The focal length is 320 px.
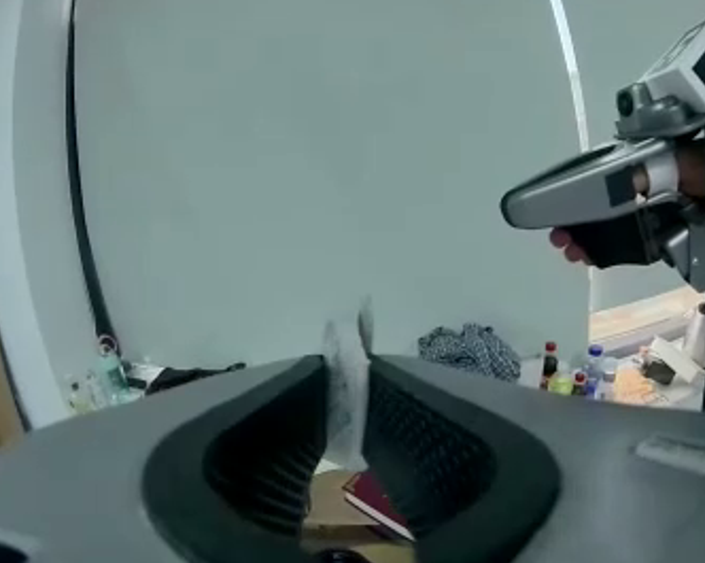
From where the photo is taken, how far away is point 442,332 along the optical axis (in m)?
0.942

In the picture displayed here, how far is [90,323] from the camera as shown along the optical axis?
104.9 centimetres

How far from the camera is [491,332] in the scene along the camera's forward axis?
83.6 cm

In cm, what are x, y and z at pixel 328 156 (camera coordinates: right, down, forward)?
(-6.5, -34.2, 83.0)

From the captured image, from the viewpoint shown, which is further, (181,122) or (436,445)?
(181,122)

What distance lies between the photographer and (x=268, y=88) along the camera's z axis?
780mm

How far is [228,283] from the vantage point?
38.81 inches

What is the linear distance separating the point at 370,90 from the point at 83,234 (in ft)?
3.833

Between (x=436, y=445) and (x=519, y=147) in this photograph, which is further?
(x=519, y=147)

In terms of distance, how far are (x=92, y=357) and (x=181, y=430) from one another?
1339 mm

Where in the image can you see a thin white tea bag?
(340, 360)

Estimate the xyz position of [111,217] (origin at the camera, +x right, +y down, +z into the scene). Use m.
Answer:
(-0.868, -0.192, 0.965)

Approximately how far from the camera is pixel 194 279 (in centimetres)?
99.7

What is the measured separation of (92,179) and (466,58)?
1.327m

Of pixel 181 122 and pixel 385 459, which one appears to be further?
pixel 181 122

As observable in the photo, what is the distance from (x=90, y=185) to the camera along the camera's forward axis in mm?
935

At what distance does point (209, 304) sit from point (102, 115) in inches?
31.03

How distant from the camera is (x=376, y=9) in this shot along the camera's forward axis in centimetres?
68.2
